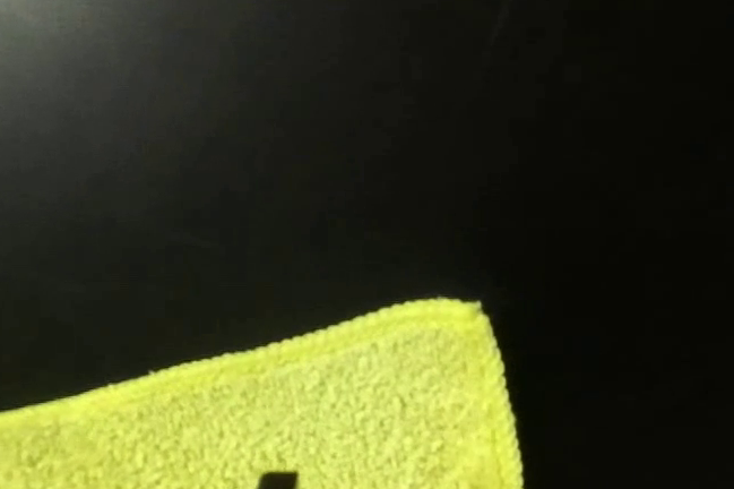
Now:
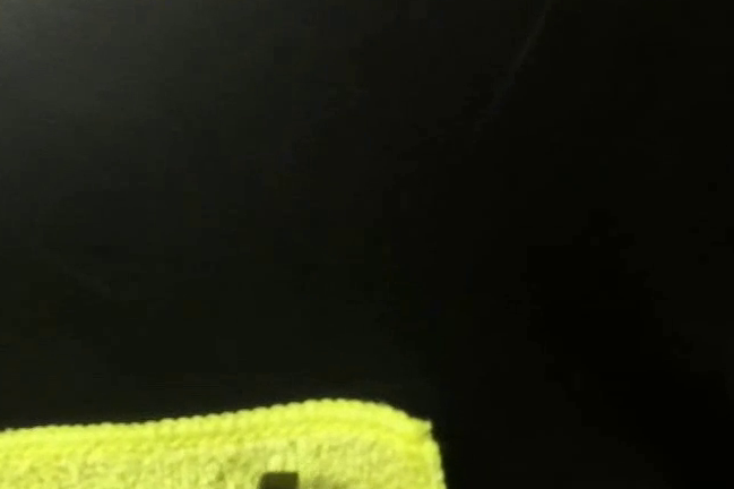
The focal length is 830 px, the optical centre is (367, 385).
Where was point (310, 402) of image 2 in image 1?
[383, 309]
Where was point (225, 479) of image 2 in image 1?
[325, 383]
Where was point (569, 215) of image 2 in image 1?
[566, 113]
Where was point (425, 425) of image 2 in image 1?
[476, 304]
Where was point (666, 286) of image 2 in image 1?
[655, 156]
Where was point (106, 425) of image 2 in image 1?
[226, 354]
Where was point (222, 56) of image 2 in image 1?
[276, 41]
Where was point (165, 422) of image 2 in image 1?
[272, 345]
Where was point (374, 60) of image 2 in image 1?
[393, 21]
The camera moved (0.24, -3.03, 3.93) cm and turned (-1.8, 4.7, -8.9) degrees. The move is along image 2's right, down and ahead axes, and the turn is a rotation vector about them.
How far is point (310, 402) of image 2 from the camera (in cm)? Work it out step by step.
Same point in image 1: (383, 309)
Lens distortion: small
Without the rotation = (383, 309) rotated by (1.8, -4.7, 8.9) degrees = (329, 281)
Disparity in y = 281 - 402 = -121 px
Pixels from centre = 281 - 385 = -104 px
Depth = (focal length × move down - pixels from centre × move ahead) / disparity = (830 × (-3.03) - (-104) × 3.93) / (-121) = (-2514.9 - (-408.72)) / (-121) = -2106.18 / (-121) = 17.4 cm
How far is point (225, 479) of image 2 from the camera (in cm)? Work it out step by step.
Same point in image 1: (325, 383)
Lens distortion: small
Without the rotation = (325, 383) rotated by (1.8, -4.7, 8.9) degrees = (259, 345)
Disparity in y = 345 - 479 = -134 px
Pixels from centre = 345 - 385 = -40 px
Depth = (focal length × move down - pixels from centre × move ahead) / disparity = (830 × (-3.03) - (-40) × 3.93) / (-134) = (-2514.9 - (-157.2)) / (-134) = -2357.7 / (-134) = 17.6 cm
